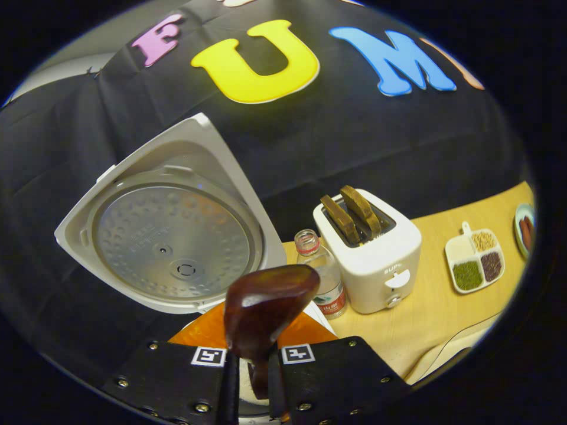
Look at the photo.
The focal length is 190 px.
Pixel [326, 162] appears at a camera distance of 47.1 cm.
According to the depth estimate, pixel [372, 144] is 41.8 cm from the camera.
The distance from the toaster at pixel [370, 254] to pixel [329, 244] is 7.5 cm.
